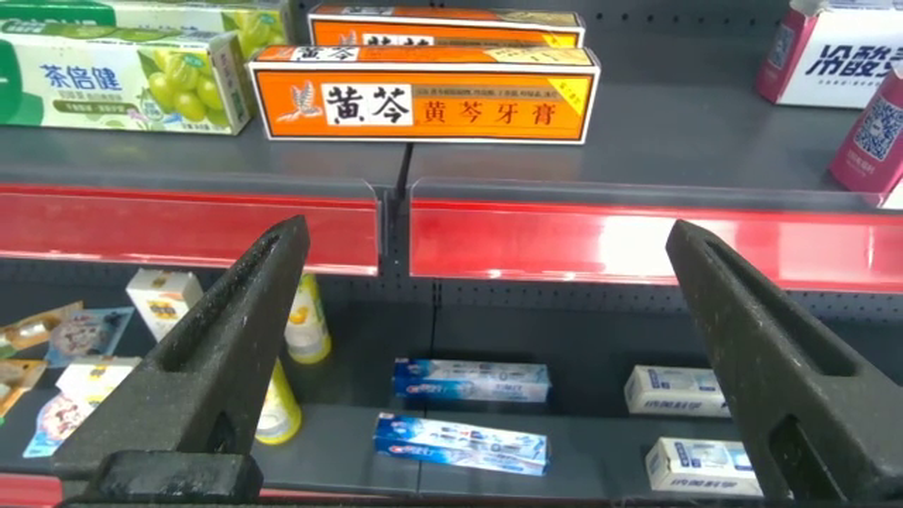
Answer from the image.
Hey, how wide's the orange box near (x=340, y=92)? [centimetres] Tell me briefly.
Maybe 5.1 cm.
